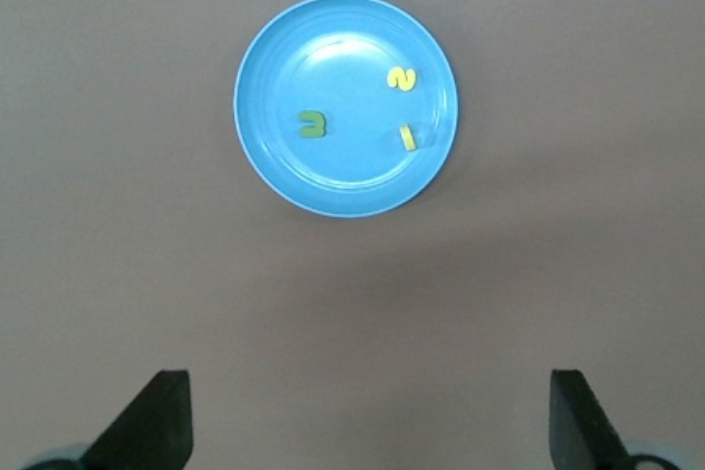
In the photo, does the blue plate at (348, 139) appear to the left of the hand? Yes
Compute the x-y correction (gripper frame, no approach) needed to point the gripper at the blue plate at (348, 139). It's 0.047 m left and 0.040 m up in the gripper's frame.
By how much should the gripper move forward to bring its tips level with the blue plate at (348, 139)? Something like 0.400 m.
